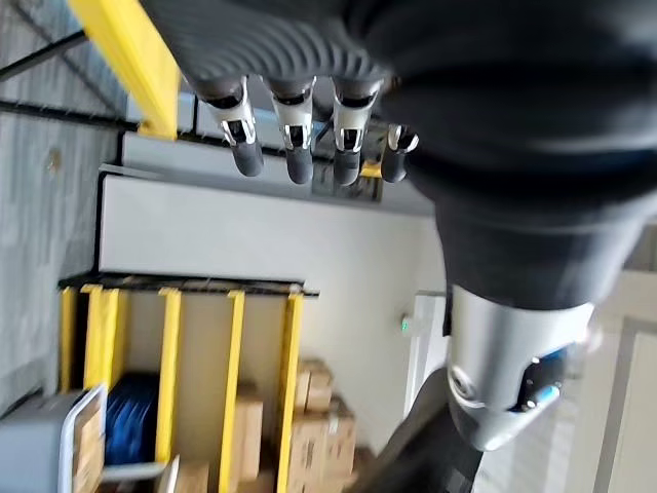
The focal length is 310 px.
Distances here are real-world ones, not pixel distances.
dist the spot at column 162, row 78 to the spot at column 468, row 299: 0.715 m.
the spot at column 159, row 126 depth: 0.754 m.
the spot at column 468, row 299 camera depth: 0.102 m.
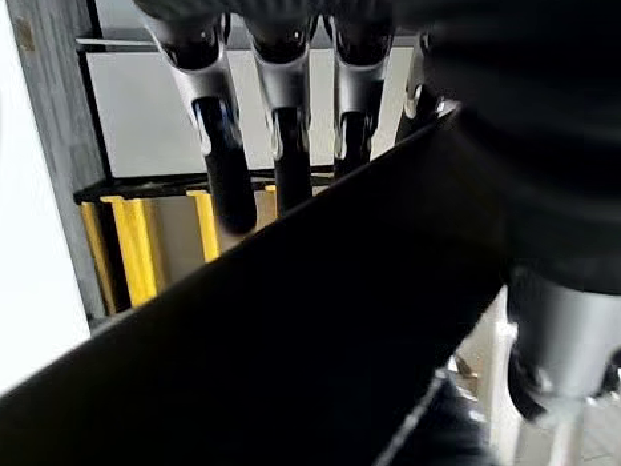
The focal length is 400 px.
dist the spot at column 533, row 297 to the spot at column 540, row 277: 0.006 m.
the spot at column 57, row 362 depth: 0.087 m.
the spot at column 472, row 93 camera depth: 0.058 m.
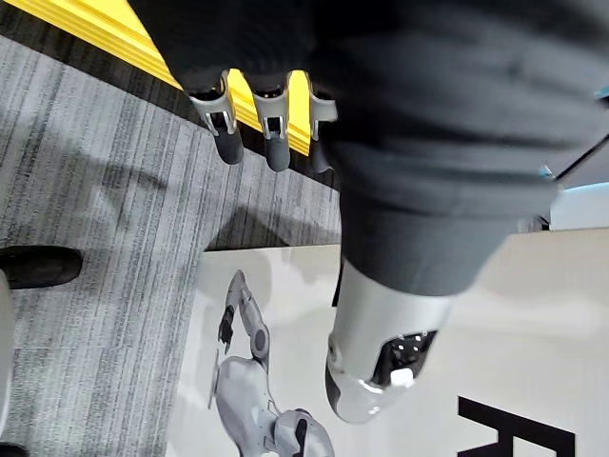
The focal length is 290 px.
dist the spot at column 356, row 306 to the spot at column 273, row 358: 0.300 m.
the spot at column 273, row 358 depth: 0.346 m.
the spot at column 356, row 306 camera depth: 0.082 m.
